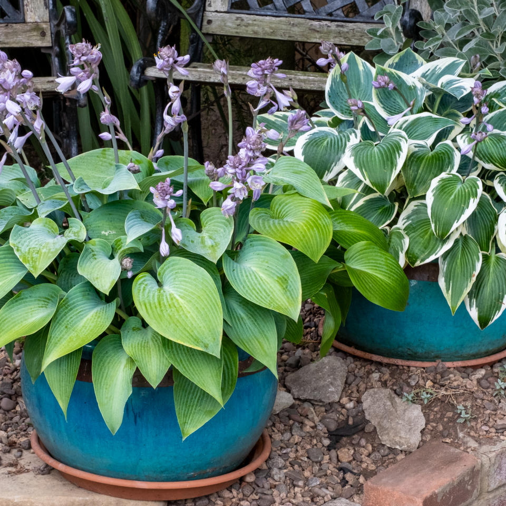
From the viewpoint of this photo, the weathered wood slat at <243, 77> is 8.8 ft away.
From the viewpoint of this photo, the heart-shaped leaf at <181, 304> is 4.9 ft away.
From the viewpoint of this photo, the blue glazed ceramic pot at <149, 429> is 5.4 ft away.
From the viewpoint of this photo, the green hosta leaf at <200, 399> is 5.2 ft away.
